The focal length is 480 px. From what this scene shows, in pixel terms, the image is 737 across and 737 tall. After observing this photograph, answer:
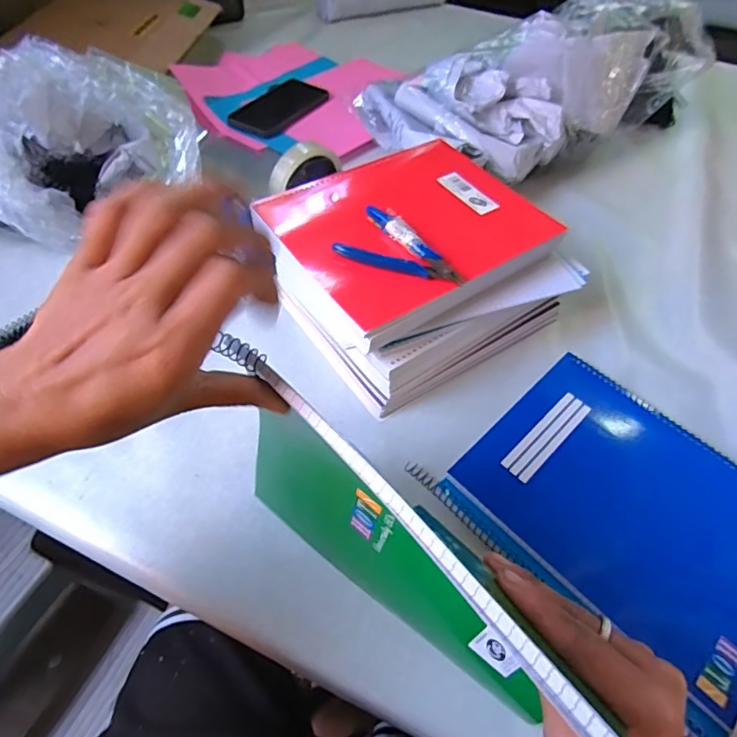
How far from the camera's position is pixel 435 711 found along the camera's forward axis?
0.325 m

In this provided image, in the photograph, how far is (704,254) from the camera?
635 mm

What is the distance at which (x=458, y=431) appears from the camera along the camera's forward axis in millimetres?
449

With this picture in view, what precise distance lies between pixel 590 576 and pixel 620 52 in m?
0.651

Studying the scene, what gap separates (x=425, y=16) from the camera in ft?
3.391

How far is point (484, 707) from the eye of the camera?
318mm

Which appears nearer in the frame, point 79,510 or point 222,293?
point 222,293

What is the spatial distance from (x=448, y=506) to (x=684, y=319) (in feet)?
1.265

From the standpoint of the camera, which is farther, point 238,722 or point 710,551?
point 238,722

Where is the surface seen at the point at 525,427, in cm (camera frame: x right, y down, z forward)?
(14.6, 5.5, 45.0)

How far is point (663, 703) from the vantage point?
0.199 meters

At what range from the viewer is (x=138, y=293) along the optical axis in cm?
19.1

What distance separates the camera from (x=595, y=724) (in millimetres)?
173

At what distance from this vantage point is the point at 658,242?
2.131 feet

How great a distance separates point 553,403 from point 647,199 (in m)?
0.418

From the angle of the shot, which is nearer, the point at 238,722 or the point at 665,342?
the point at 238,722

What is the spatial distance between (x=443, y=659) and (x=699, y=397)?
14.68 inches

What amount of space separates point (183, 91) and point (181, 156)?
329 millimetres

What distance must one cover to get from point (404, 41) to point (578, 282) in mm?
789

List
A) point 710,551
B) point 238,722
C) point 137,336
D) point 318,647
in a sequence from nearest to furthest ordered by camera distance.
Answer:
point 137,336 → point 318,647 → point 710,551 → point 238,722

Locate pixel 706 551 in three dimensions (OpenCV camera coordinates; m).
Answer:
(0.270, 0.146, 0.386)

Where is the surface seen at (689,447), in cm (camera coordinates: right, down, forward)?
(29.2, 7.1, 44.0)

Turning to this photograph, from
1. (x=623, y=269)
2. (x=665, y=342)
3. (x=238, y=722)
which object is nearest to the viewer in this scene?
(x=238, y=722)
